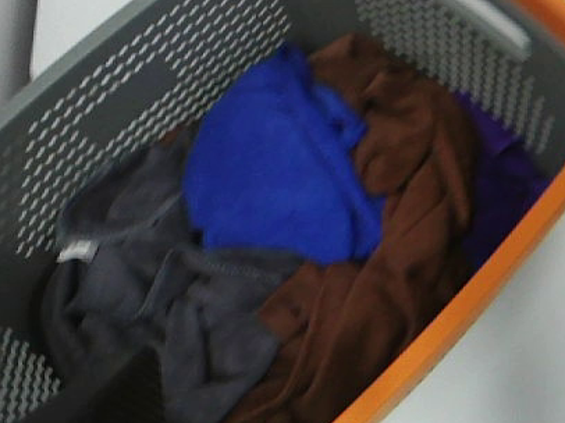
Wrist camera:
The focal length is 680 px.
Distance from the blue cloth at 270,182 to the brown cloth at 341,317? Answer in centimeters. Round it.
Somewhere around 11 cm.

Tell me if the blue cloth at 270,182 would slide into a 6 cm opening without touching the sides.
no

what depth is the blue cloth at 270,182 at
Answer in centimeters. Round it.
Close to 46 cm.

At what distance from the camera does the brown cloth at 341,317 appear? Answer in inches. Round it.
16 in or so.

